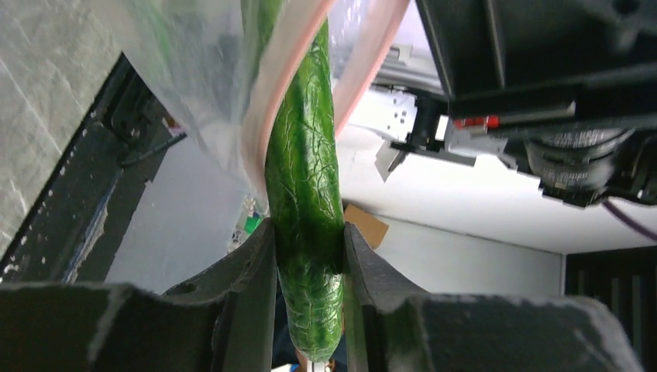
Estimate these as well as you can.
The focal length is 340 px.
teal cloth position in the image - teal cloth not found
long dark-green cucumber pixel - (304, 178)
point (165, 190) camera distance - 44.2 cm
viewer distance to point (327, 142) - 12.2 cm
